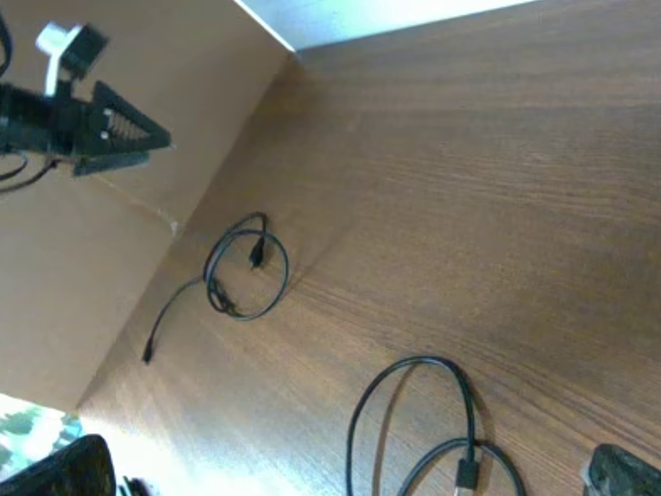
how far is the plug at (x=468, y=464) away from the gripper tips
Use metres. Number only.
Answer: 0.331
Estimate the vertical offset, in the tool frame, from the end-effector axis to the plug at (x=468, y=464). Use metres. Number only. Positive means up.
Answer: -0.223
